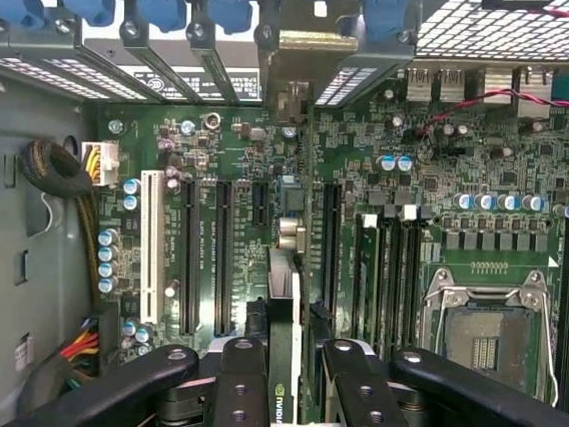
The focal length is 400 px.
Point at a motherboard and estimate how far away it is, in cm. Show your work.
Location: (423, 234)
Edge pixels: (100, 204), (564, 248)
Size in pixels = sqrt((564 - 100)**2 + (248 - 204)**2) = 466 px
Actual size ~ 27.4 cm
Depth = focal length * actual size / size in pixels = 400 * 27.4 / 466 = 23.5 cm
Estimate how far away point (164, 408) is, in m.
0.091
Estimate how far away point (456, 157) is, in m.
0.227
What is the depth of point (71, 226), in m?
0.215
